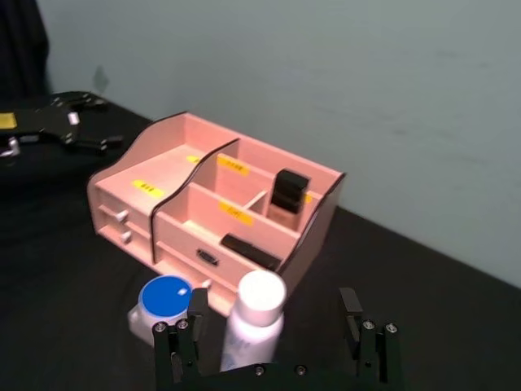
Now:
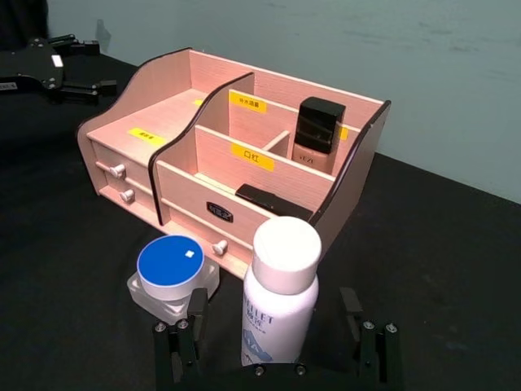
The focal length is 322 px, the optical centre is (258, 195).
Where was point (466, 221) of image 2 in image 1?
[406, 270]
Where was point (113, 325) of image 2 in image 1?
[112, 350]
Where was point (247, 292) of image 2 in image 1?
[229, 321]
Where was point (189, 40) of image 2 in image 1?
[182, 95]
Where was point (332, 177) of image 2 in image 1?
[298, 234]
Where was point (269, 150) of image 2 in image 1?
[249, 208]
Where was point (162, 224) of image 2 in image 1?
[155, 263]
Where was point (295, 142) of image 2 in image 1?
[271, 202]
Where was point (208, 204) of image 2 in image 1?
[198, 250]
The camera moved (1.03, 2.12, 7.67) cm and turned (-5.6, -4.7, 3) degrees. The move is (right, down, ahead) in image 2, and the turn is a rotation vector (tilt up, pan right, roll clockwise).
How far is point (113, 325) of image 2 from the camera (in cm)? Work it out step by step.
Match in image 1: (112, 350)
Lens distortion: small
Corrected for the turn = (112, 350) rotated by (5.6, 4.7, -3) degrees = (155, 315)
Disparity in x = 155 - 113 = 42 px
Pixels from centre = 155 - 258 = -103 px
Depth = (focal length · move right - pixels from centre · move ahead) / disparity = (322 · 1.03 - (-103) · 7.67) / 42 = (331.66 - (-790.01)) / 42 = 1121.67 / 42 = 26.7 cm
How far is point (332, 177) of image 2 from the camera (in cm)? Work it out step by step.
Match in image 1: (298, 234)
Lens distortion: small
Corrected for the turn = (298, 234) rotated by (5.6, 4.7, -3) degrees = (326, 200)
Disparity in y = 200 - 177 = 23 px
Pixels from centre = 200 - 195 = 5 px
Depth = (focal length · move down - pixels from centre · move ahead) / disparity = (322 · 2.12 - 5 · 7.67) / 23 = (682.64 - 38.35) / 23 = 644.29 / 23 = 28.0 cm
